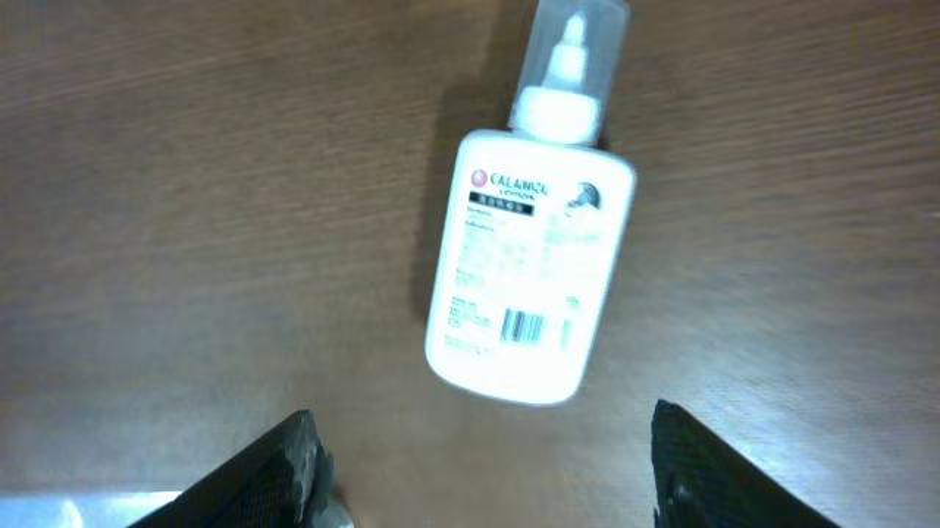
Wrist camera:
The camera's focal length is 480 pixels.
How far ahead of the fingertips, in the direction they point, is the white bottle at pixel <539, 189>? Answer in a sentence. The axial distance from the jaws to the white bottle at pixel <539, 189> is 0.083 metres.
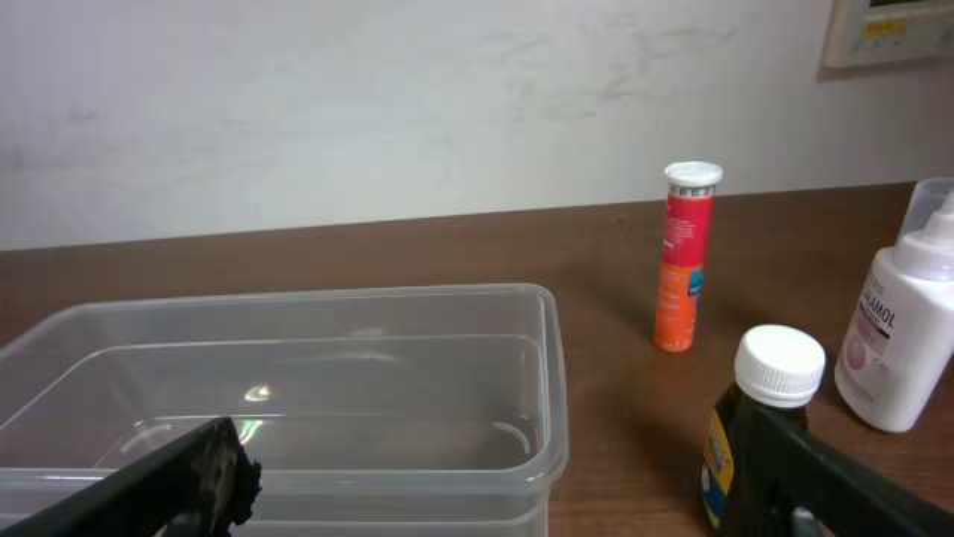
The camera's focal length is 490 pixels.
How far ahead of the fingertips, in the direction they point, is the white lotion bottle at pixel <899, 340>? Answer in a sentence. The axial distance from the jaws to the white lotion bottle at pixel <899, 340> is 0.146 metres.
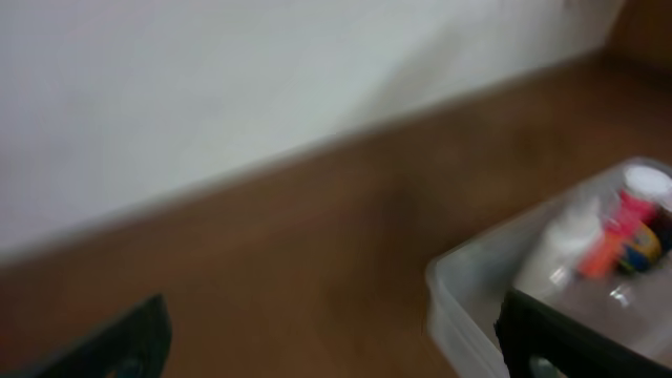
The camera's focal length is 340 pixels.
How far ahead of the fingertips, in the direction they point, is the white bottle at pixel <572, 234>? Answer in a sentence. The axial distance from the jaws to the white bottle at pixel <572, 234> is 0.184 metres.
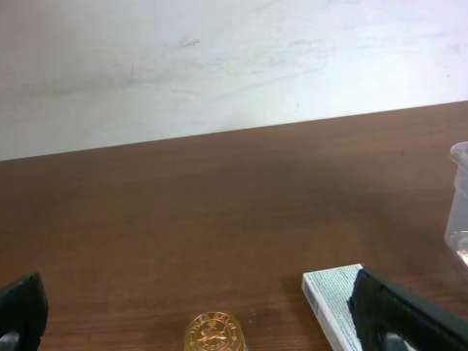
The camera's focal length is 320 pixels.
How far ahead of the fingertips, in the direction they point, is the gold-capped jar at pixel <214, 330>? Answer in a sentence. The axial distance from the jaws to the gold-capped jar at pixel <214, 330> is 0.071 metres.
